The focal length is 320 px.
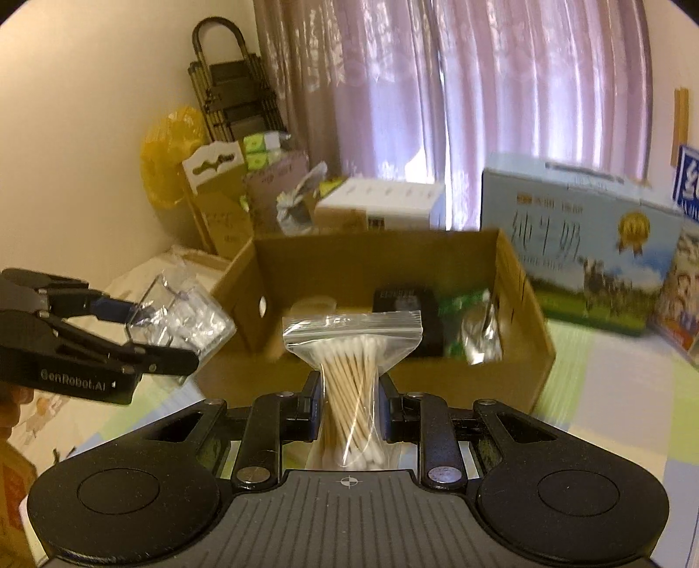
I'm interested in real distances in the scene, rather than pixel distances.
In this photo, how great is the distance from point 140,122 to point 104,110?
213 millimetres

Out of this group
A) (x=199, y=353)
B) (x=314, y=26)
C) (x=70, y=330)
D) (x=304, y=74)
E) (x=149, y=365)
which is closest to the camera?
(x=70, y=330)

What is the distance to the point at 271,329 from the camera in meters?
0.482

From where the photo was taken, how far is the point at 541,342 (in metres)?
0.229

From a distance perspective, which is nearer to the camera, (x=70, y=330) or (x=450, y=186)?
(x=70, y=330)

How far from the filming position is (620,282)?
31.3 centimetres

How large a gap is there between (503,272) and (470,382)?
174 mm

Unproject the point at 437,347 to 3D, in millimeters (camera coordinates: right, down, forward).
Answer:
(96, 49, 336)

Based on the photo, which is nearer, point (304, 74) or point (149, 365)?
point (149, 365)

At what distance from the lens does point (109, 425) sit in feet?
1.183

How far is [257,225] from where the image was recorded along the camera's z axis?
43.87 inches

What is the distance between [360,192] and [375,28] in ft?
3.780

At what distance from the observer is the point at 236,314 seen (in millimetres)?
390

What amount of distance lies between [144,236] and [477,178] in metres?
1.603

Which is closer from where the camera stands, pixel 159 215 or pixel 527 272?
pixel 527 272

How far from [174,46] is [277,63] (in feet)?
1.970

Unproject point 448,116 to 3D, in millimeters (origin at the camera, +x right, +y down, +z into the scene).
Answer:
(430, -786, 1183)

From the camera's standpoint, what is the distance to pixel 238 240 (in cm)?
118.7

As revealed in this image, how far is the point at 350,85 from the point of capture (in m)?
1.300

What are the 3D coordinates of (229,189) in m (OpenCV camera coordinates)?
(-0.466, -0.439, 1.174)

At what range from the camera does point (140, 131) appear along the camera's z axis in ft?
3.870

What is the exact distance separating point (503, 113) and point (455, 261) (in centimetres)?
104.3

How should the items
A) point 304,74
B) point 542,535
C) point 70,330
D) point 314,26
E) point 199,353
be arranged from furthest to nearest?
point 304,74, point 314,26, point 199,353, point 70,330, point 542,535
